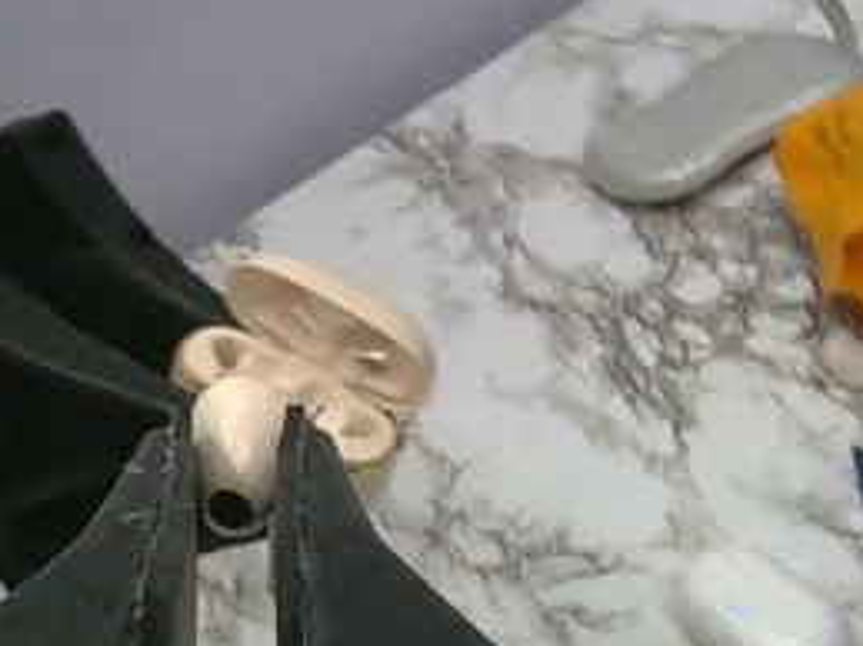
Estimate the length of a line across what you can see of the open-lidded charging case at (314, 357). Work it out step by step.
Physical span ≈ 4.7 cm
Opposite edges: (236, 318), (417, 409)
Apparent span = √((417 − 236)² + (409 − 318)²) = 203 px
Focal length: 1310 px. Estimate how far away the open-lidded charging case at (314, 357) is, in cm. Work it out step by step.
Depth = focal length × physical span ÷ apparent span = 1310 × 4.7 ÷ 203 = 30.3 cm
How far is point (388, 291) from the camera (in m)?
0.722
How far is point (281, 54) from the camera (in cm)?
84.4
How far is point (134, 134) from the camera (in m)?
0.818
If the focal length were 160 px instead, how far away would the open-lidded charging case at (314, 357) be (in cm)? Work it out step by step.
Depth = focal length × physical span ÷ apparent span = 160 × 4.7 ÷ 203 = 3.7 cm
